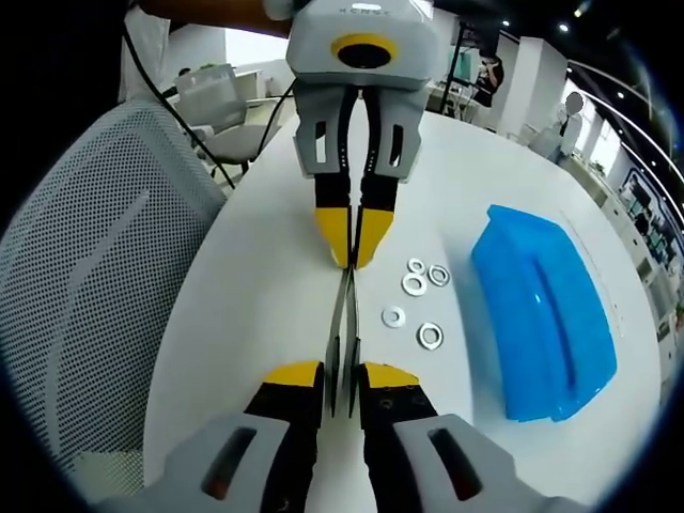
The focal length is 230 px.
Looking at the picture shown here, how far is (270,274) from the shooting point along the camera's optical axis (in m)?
0.161

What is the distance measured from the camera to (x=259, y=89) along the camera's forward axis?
2.968 meters

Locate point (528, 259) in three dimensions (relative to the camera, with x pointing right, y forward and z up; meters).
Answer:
(0.203, 0.187, 0.003)

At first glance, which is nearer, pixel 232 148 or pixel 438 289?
pixel 438 289

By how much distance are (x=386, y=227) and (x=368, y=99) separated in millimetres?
86

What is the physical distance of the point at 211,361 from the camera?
0.115 metres

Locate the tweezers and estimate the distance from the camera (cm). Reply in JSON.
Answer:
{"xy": [351, 320], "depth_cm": 14.3}

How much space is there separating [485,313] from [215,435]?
18.3cm

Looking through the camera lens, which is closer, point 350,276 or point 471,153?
point 350,276

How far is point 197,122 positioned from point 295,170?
133.9cm

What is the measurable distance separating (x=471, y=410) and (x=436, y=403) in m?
0.028

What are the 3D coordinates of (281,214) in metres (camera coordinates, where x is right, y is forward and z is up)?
(-0.058, 0.203, 0.044)

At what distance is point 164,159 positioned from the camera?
145mm

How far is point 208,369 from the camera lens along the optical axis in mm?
112

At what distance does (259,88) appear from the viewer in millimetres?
2943

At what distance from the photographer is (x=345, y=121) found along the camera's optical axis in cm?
12.3

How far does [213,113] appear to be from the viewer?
1.034m

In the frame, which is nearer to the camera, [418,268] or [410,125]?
[410,125]
